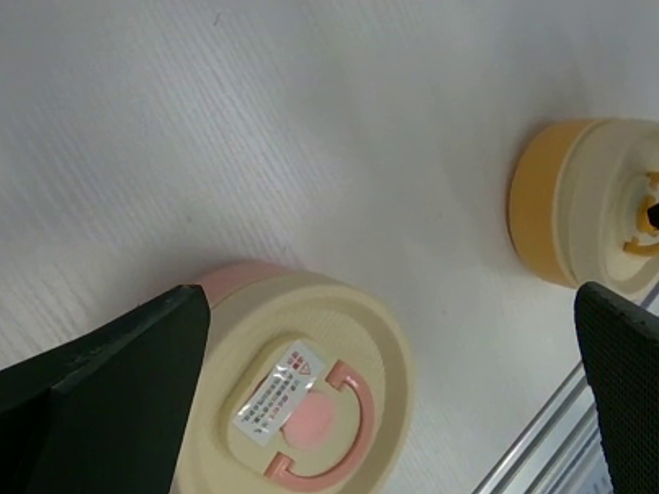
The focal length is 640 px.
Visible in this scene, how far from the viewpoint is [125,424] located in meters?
0.110

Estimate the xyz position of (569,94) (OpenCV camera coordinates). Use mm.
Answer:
(170, -108, 435)

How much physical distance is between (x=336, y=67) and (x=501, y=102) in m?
0.128

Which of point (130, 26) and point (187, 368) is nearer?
point (187, 368)

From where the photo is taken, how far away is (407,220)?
0.367 m

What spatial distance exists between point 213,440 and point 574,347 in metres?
0.329

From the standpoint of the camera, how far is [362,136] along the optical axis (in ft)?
1.119

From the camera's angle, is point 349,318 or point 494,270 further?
point 494,270

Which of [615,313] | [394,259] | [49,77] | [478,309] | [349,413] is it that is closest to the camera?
[615,313]

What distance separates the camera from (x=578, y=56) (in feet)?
1.423

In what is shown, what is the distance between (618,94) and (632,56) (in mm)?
34

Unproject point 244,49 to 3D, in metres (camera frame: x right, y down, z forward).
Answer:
(-0.039, -0.091, 0.296)

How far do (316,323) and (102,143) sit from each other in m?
0.115

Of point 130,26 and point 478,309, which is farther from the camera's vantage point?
point 478,309

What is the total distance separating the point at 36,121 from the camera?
254 mm

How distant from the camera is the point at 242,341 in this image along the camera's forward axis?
9.81 inches

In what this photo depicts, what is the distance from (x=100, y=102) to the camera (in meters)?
0.265

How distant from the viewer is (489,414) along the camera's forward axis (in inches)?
17.10

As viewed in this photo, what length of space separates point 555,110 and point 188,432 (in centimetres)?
32.3

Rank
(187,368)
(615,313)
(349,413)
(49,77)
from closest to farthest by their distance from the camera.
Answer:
(615,313)
(187,368)
(49,77)
(349,413)

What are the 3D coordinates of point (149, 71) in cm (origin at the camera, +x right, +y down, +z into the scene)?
(-7.6, -7.5, 27.4)

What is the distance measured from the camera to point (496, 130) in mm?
397

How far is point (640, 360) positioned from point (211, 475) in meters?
0.188
